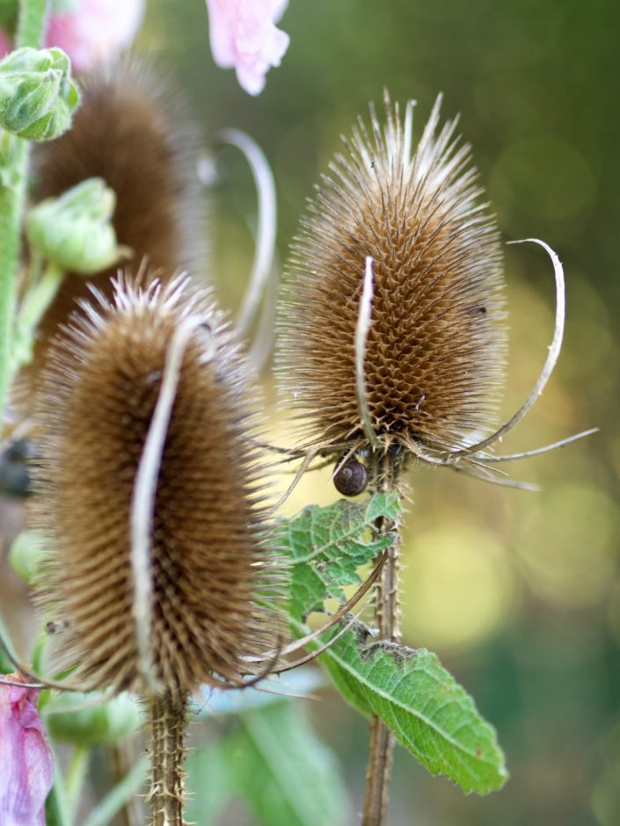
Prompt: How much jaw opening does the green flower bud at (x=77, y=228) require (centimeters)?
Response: 1.4

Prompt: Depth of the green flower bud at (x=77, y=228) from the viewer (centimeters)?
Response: 23.3

